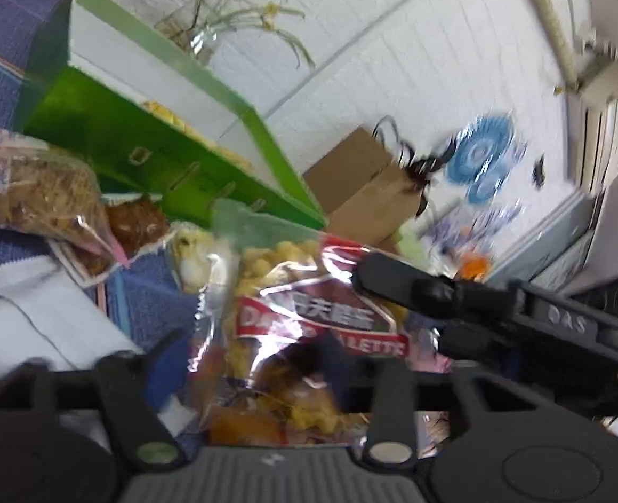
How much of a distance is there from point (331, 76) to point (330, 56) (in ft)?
0.158

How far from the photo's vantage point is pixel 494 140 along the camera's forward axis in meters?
1.234

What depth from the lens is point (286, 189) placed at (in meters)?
0.416

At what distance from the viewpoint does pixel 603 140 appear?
1252mm

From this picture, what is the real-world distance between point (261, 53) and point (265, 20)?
0.572ft

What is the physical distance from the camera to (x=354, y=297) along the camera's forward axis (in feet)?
0.568

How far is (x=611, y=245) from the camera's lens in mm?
2458

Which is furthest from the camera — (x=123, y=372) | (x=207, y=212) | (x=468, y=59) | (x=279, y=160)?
(x=468, y=59)

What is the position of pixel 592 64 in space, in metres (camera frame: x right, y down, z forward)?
(1.081, -0.679, 1.082)

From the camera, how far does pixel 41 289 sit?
129 mm

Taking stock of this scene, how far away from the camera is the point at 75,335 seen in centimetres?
12.3

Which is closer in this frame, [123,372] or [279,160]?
[123,372]

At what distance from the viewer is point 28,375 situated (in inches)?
2.95

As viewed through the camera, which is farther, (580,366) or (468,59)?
(468,59)

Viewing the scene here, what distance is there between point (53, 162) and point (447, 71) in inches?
39.30

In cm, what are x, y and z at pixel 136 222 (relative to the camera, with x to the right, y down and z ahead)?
(-9.7, -1.6, 20.8)

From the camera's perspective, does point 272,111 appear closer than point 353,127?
Yes

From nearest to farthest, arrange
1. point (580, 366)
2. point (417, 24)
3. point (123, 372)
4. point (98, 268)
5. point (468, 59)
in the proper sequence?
1. point (123, 372)
2. point (580, 366)
3. point (98, 268)
4. point (417, 24)
5. point (468, 59)

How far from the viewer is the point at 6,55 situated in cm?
21.3

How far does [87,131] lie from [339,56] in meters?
0.703

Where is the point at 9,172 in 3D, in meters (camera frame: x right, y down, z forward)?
(-0.122, -0.032, 0.126)

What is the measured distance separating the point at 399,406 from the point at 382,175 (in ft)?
2.779

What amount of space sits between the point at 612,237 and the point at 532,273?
749mm
